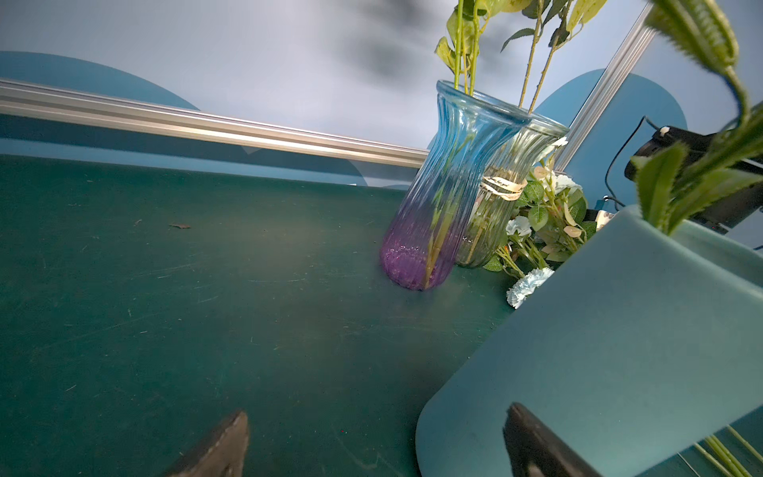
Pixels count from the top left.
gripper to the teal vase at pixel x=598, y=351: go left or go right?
Hmm, right.

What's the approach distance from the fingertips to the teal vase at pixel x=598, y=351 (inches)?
That'd be 0.6 inches.

